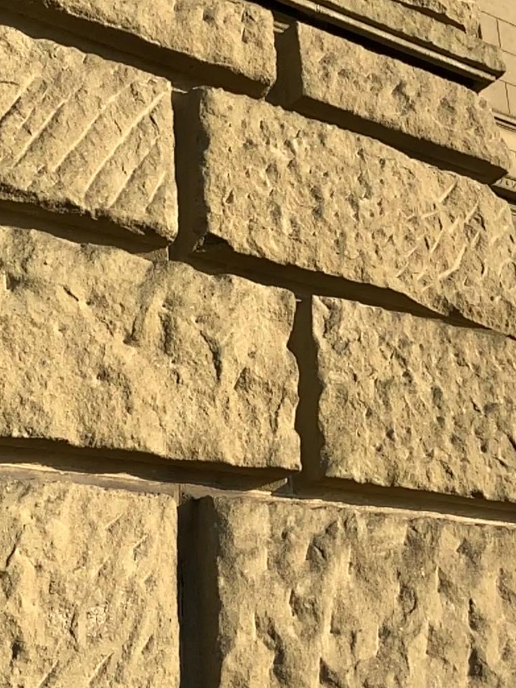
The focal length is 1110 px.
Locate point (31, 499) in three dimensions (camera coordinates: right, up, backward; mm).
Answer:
(-409, -281, -2030)

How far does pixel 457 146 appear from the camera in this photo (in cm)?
316

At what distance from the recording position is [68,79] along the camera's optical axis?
8.03 ft

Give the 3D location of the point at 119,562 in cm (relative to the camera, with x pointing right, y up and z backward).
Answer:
(-26, -41, -212)

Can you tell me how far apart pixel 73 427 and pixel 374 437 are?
0.74 metres

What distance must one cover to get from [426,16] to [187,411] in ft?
5.43

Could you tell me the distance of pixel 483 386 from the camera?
111 inches

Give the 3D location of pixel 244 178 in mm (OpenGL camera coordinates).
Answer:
(-32, 395, -2613)

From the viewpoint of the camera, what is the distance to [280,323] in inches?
99.6

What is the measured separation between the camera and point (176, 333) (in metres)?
2.36

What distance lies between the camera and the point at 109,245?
236cm

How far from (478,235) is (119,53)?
114 centimetres

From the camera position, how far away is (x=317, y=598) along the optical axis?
2.31 meters

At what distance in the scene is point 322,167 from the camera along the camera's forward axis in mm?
2784

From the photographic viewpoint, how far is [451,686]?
243cm
